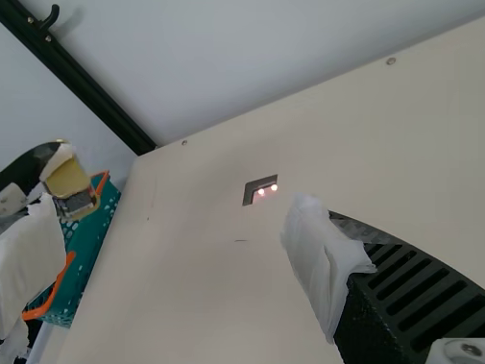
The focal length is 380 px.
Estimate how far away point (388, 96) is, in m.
0.58
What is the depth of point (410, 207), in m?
0.46
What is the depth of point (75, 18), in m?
0.74
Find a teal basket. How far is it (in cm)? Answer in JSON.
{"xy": [53, 306], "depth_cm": 77.8}
